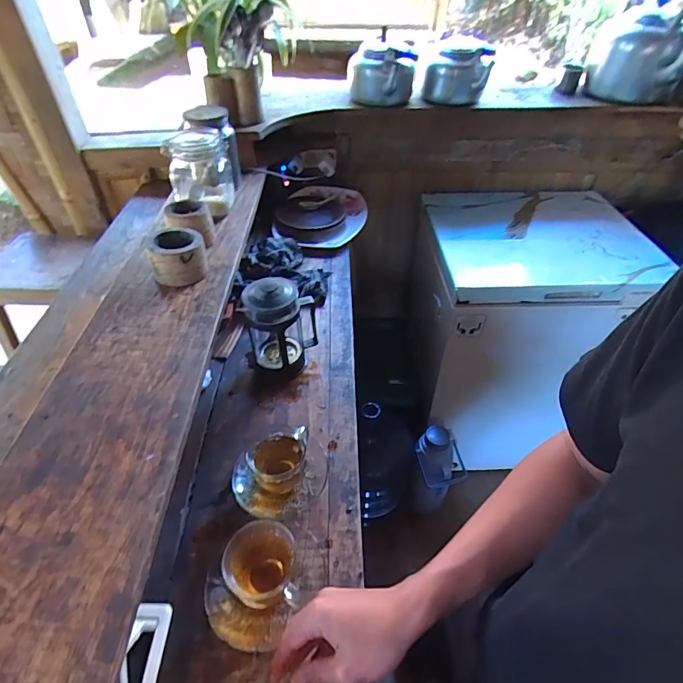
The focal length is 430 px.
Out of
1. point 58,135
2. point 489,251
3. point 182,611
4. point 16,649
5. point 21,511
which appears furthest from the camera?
point 58,135

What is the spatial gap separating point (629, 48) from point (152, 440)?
152.6 centimetres

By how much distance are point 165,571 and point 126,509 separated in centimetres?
14.0

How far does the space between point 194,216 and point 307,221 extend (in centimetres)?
39.8

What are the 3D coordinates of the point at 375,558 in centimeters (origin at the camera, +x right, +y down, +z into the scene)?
(12.2, 78.4, 153.8)

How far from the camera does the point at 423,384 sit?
1491mm

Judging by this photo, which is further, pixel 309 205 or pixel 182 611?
pixel 309 205

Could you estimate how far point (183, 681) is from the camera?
1.496 feet

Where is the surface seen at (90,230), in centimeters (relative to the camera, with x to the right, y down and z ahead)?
(-90.5, -40.2, 153.8)

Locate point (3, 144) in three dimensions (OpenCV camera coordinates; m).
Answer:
(-1.054, -0.615, 1.329)

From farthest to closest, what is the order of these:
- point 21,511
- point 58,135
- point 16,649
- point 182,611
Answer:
1. point 58,135
2. point 182,611
3. point 21,511
4. point 16,649

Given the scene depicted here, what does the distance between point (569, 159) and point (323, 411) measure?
1181mm

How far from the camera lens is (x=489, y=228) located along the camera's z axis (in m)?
1.226

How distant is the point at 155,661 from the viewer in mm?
464

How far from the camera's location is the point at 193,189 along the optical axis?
35.58 inches

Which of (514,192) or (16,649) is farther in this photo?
(514,192)

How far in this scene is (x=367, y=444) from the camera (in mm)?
1180

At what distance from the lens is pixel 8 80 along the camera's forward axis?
3.982ft

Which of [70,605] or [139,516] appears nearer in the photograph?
[70,605]

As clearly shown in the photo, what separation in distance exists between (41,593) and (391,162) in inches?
49.54

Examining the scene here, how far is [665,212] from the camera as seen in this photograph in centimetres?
127.0

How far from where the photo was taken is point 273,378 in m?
0.767

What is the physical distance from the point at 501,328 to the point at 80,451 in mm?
959
